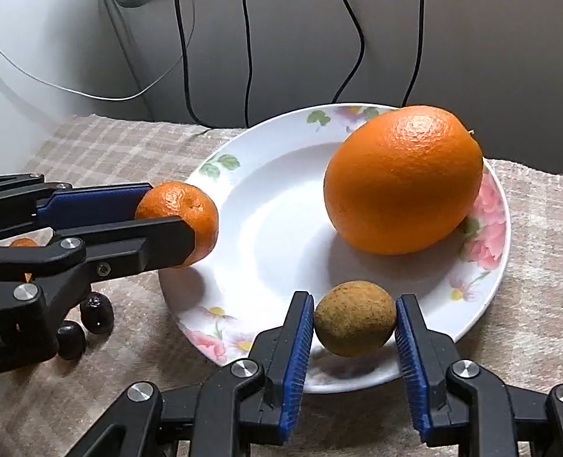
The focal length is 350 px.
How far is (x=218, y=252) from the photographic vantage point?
185mm

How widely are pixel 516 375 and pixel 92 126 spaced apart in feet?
1.623

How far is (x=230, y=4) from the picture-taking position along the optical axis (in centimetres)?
34.7

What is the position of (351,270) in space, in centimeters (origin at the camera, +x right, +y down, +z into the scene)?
(3.5, 2.1, 17.0)

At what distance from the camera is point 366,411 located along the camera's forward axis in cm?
12.9

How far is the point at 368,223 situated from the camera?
0.138 m

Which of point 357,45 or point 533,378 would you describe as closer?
point 533,378

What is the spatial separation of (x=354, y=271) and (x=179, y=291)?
3.39 inches

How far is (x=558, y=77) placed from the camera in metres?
0.221

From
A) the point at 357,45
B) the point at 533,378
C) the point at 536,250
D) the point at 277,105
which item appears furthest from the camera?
the point at 277,105

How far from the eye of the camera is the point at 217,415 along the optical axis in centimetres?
6.6

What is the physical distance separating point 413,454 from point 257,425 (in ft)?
0.277

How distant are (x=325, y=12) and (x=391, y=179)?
0.272 meters

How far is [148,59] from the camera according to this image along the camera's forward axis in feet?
1.608

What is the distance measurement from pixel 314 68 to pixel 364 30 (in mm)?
80

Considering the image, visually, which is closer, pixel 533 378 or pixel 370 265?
pixel 533 378

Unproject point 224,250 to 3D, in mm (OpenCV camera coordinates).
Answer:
(-31, 12, 188)

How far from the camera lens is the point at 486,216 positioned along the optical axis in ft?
0.463

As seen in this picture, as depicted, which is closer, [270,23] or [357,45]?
[357,45]

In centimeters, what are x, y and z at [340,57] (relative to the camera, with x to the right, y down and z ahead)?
(5.8, -18.6, 33.9)

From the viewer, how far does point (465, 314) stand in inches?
4.45

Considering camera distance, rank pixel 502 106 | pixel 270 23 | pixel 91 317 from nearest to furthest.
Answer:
pixel 91 317 → pixel 502 106 → pixel 270 23

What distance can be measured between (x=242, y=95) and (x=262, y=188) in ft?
0.938
